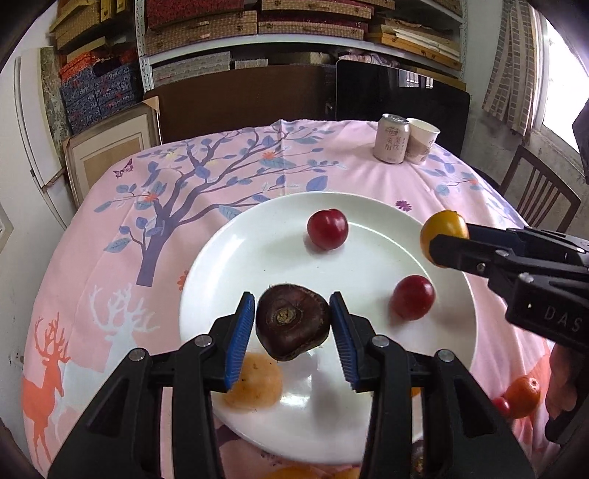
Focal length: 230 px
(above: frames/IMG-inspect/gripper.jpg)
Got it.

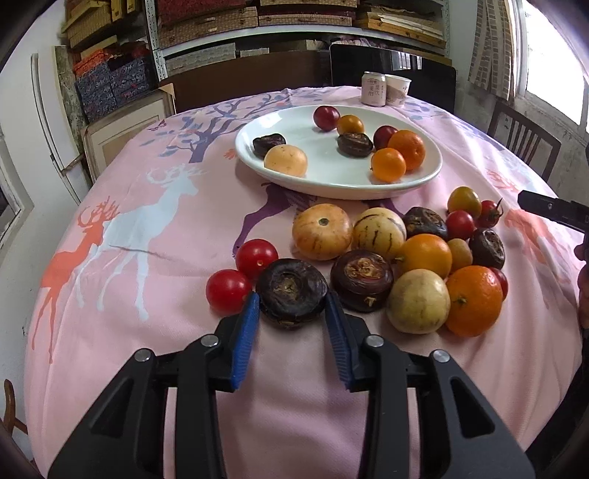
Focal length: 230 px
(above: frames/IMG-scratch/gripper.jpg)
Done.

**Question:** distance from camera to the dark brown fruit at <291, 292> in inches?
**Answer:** I'd say 4.6 inches.

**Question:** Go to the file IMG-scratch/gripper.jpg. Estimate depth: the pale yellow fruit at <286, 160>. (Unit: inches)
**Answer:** Looks like 7.8 inches.

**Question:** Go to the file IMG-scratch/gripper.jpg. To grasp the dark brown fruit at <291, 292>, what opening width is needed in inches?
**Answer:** Probably around 1.5 inches.

